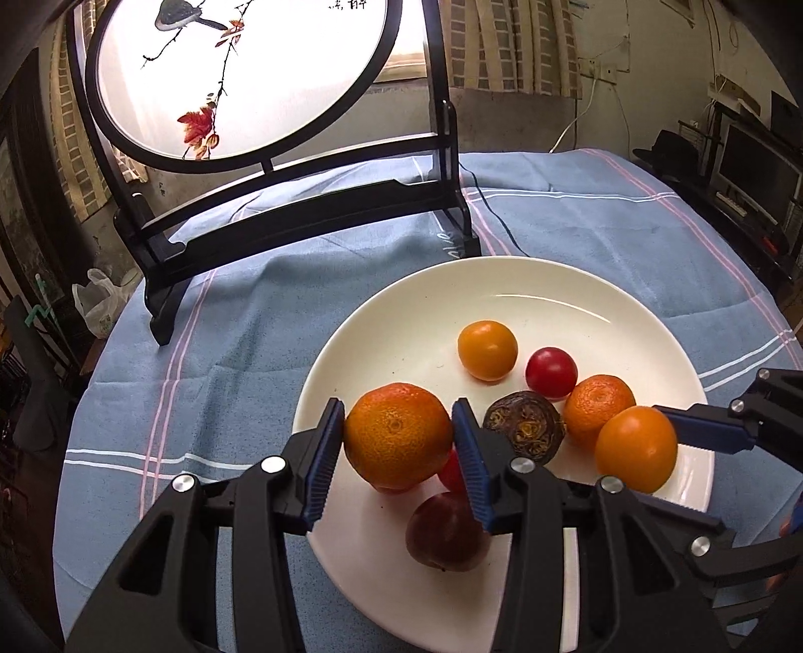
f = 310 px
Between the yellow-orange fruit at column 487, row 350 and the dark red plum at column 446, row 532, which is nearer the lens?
dark red plum

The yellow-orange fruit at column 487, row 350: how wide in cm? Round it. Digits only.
4

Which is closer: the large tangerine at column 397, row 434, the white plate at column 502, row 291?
large tangerine

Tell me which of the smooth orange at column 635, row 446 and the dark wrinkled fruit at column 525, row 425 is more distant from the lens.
dark wrinkled fruit

